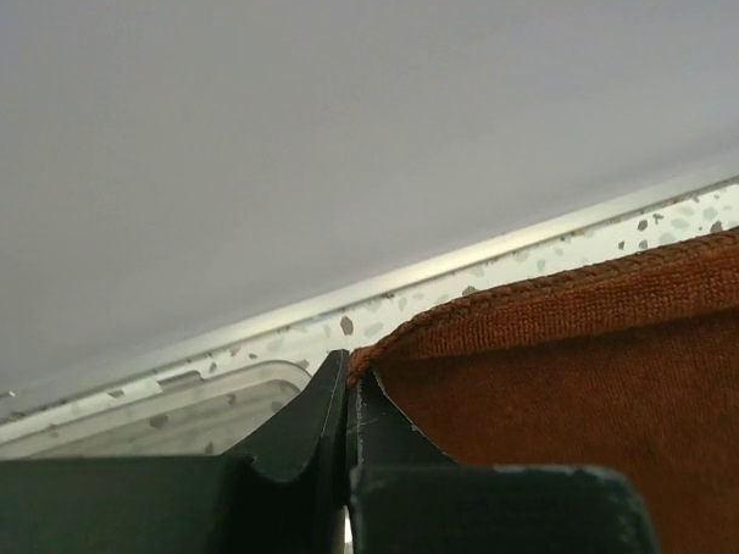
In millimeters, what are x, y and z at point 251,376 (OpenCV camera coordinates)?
(-116, 98, 470)

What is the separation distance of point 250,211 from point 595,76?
0.919 ft

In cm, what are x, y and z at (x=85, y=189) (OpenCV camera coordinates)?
(-18.5, -5.7, 31.1)

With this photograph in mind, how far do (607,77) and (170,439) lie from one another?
0.492m

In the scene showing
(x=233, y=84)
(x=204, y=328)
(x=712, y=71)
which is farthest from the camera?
(x=204, y=328)

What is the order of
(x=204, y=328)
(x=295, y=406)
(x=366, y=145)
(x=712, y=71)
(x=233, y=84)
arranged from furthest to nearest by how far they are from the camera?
(x=204, y=328) → (x=712, y=71) → (x=366, y=145) → (x=233, y=84) → (x=295, y=406)

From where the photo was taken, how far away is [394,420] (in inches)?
3.56

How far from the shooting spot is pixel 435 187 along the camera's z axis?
41.4 cm

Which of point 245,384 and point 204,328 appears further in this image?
point 204,328

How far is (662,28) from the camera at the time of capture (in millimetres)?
326

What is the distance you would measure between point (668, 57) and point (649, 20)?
53mm

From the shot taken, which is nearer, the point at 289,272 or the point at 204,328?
the point at 289,272

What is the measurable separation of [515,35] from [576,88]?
0.086 meters

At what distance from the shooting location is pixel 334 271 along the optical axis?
1.598 ft

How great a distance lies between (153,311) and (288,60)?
0.294 m

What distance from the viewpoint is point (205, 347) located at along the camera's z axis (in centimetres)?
49.4

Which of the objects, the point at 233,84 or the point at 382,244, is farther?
the point at 382,244

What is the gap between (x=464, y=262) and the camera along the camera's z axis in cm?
48.9

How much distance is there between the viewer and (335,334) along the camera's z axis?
1.559 feet

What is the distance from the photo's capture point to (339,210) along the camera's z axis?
0.405 meters

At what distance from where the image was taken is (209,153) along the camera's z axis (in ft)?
1.029

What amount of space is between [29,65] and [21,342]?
30.7 cm

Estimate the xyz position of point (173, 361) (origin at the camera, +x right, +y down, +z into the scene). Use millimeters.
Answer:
(-202, 87, 490)
